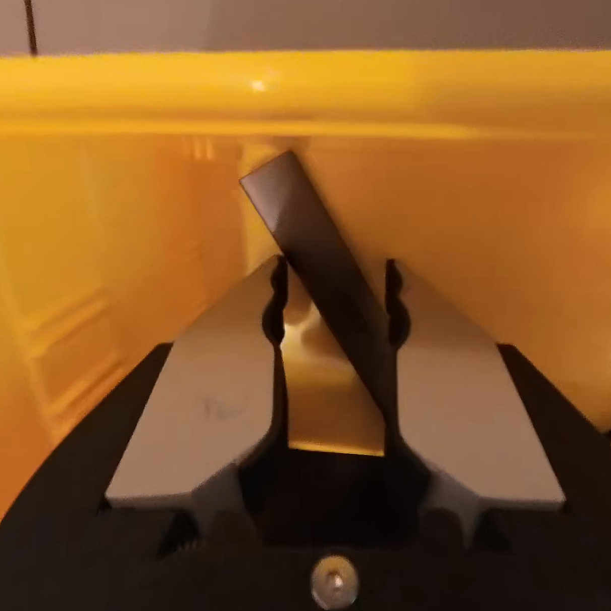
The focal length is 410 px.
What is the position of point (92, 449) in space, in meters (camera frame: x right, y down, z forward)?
(-0.036, 0.025, 0.074)

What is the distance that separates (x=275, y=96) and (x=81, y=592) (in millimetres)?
66

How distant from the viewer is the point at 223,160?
0.146 metres

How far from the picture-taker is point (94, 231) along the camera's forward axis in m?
0.108

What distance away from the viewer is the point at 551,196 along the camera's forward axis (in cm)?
13.1

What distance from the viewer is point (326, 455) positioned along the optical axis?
7.20 inches

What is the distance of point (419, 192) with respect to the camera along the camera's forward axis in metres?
0.139

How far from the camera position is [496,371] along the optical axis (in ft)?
0.270

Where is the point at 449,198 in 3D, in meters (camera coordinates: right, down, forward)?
(0.051, -0.038, 0.138)

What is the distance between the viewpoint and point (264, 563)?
2.08 inches

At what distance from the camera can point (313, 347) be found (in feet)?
0.568

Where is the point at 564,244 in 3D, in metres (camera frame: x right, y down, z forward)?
(0.093, -0.022, 0.137)

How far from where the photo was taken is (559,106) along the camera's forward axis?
42 millimetres

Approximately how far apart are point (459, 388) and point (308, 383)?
106mm

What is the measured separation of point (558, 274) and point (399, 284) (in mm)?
71

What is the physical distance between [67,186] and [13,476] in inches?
2.65
